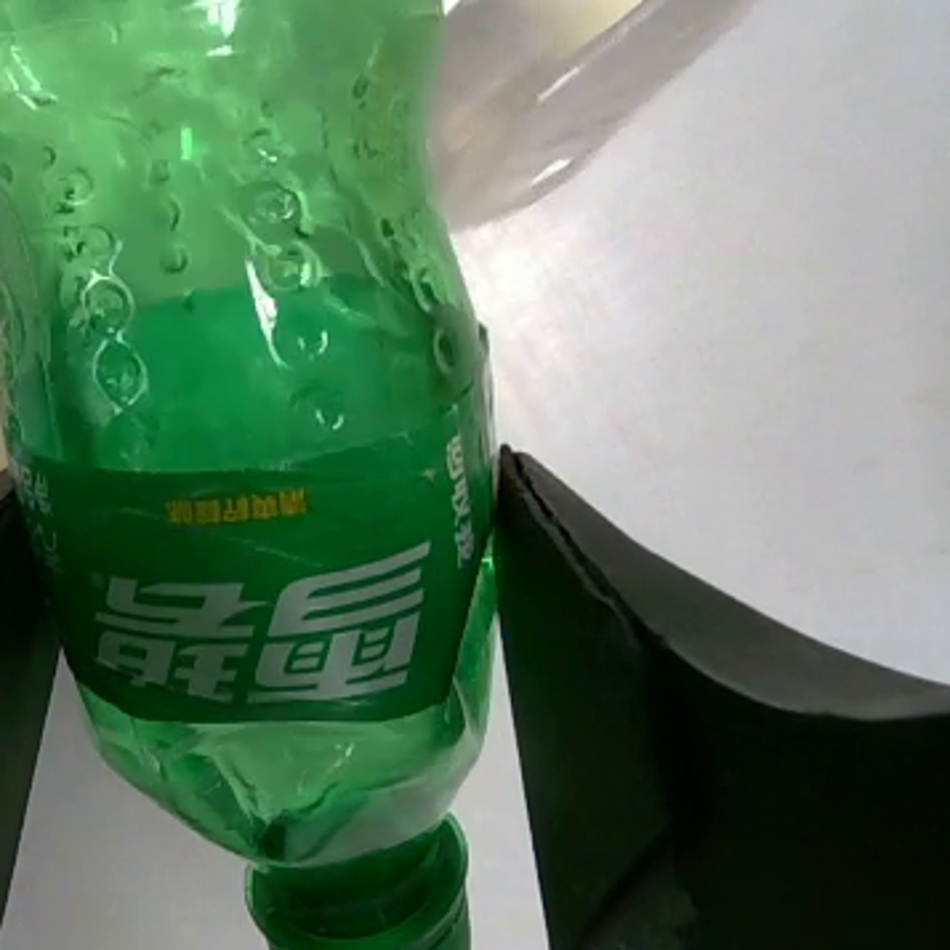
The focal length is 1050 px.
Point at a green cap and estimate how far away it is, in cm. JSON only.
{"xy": [387, 914], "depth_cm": 12.4}
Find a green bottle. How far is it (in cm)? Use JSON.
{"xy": [166, 14], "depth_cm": 9.5}
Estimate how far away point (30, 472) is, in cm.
10.8
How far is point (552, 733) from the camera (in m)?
0.11
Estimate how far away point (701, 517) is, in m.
0.27
